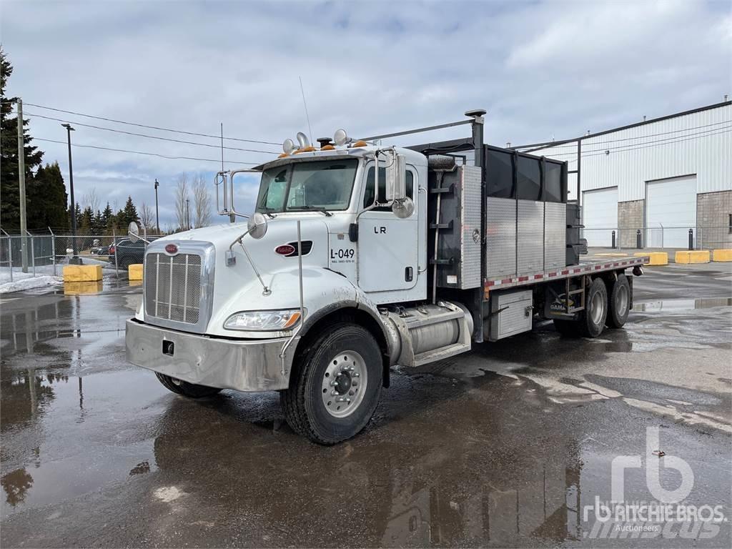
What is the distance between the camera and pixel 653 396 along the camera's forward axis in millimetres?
6094

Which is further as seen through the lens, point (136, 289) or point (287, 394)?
point (136, 289)

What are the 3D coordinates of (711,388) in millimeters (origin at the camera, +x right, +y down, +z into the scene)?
(4021, 1326, 6344)

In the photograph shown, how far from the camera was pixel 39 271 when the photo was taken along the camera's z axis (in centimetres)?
2325

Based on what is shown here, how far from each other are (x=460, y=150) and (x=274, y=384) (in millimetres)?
3974

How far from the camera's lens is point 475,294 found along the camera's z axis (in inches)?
269

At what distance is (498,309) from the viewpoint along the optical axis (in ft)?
24.0

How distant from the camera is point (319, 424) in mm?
4645

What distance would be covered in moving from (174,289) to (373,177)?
2.25 metres

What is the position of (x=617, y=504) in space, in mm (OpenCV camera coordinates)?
(1716, 1570, 3725)

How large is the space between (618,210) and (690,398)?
41.7 meters

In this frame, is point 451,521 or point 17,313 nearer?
point 451,521

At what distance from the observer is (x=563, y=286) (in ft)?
29.3

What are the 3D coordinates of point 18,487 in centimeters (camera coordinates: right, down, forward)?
(-256, 157, 402)

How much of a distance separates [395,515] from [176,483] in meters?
1.68

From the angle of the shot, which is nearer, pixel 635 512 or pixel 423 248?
pixel 635 512

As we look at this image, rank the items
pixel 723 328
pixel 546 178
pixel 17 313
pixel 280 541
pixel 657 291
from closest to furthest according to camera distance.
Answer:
pixel 280 541
pixel 546 178
pixel 723 328
pixel 17 313
pixel 657 291

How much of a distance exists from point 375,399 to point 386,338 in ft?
1.97

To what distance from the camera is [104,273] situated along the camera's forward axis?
25562mm

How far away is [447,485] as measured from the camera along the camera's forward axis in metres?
4.02

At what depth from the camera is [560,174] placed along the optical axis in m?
8.77

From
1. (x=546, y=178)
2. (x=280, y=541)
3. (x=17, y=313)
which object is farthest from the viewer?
(x=17, y=313)

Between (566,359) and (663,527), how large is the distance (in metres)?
4.61
